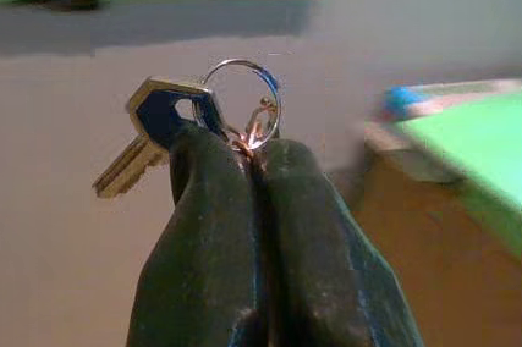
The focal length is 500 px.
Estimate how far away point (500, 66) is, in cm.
78.3
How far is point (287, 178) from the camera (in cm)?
7.6
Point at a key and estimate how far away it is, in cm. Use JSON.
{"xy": [157, 120], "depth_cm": 11.0}
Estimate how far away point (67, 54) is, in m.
0.477
